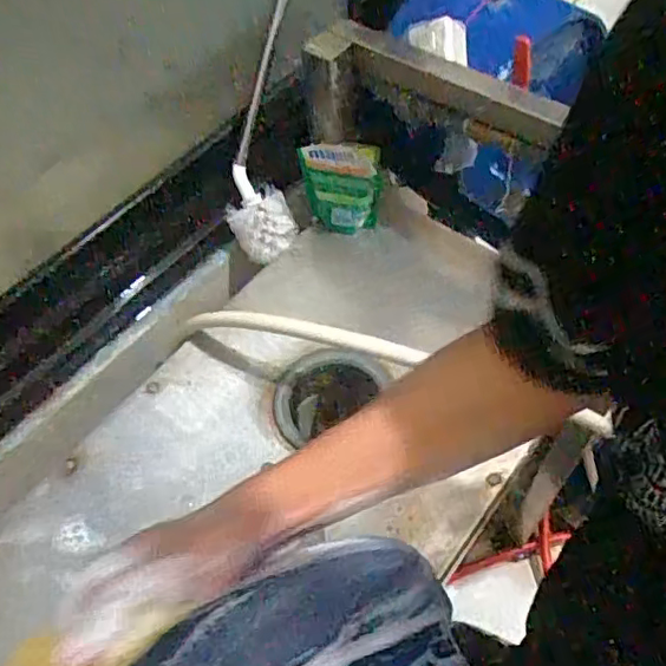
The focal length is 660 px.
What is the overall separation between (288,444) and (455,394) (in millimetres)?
311

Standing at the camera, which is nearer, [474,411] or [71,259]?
[474,411]

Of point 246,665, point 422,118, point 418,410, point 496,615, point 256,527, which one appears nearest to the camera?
point 246,665

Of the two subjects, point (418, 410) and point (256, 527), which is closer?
point (256, 527)

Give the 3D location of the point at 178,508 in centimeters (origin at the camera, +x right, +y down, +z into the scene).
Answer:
(-15.1, 17.1, 64.9)

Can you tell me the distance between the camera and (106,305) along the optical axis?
2.475ft

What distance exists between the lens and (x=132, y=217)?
0.76 meters

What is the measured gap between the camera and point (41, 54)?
62.7 centimetres

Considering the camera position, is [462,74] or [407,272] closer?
[462,74]

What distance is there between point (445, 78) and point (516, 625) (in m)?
1.02

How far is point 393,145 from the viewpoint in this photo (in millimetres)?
788

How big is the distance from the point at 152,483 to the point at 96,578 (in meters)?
0.33

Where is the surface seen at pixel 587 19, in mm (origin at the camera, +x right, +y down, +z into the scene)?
(307, -378, 801)

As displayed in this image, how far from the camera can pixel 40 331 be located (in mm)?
714

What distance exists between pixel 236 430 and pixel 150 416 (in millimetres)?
94

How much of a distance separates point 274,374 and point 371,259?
199 mm

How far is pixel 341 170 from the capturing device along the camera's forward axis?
761 millimetres

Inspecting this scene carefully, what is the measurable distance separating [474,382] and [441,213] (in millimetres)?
454

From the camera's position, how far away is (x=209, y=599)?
0.33m

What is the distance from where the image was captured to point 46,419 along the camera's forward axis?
73.0cm

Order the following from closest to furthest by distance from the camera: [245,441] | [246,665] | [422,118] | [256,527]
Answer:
[246,665] < [256,527] < [245,441] < [422,118]

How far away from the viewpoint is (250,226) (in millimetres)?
808

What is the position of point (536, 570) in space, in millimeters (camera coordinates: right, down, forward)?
(399, 466, 1301)
